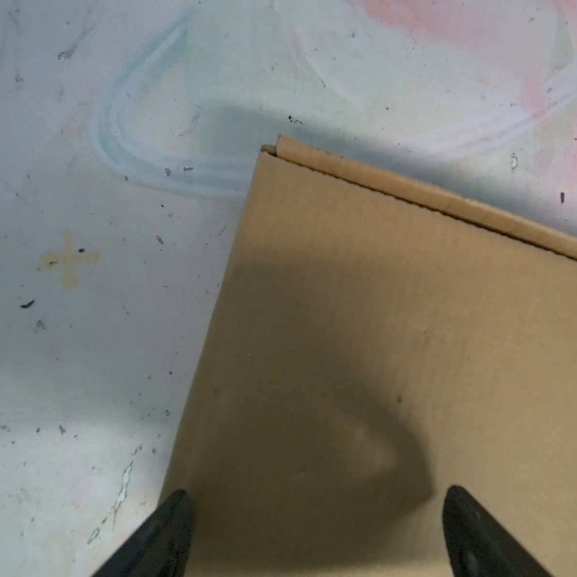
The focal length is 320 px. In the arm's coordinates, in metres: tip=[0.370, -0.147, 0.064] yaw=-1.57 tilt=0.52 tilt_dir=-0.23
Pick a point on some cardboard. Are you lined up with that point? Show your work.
Cardboard: pixel (435, 345)
Spot straight below the gripper: (311, 494)
Offset right in the image ≈ 0.042 m
Offset up in the image ≈ 0.041 m
Image right, in the arm's axes = (cos(yaw), sin(yaw)) = (cos(-1.57), sin(-1.57)) = (0.001, -1.000)
Image up, in the arm's axes = (-sin(yaw), cos(yaw)) = (1.000, 0.001)
Move = offset right * image right + offset up * image up = 0.042 * (0.001, -1.000) + 0.041 * (1.000, 0.001) = (0.041, -0.042) m
Goal = tip + move = (0.370, -0.147) + (0.041, -0.042) = (0.411, -0.189) m
Distance to move = sqrt(0.041^2 + (-0.042)^2) = 0.059 m
Lined up (within 0.02 m)? 0.059 >= 0.02, so no
